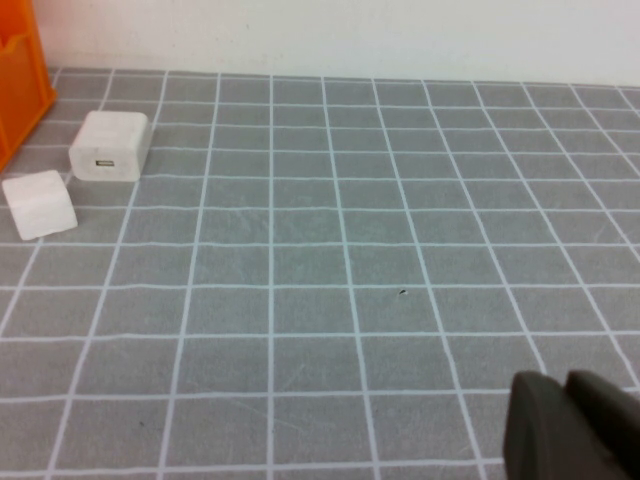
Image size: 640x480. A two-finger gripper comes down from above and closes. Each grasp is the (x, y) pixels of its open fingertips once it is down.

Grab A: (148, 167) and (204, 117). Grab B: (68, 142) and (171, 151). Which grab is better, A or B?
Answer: B

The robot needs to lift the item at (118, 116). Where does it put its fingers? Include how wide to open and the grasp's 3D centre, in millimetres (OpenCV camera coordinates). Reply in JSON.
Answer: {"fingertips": [[91, 183], [155, 129]], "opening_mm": 79, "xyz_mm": [-138, -71, 438]}

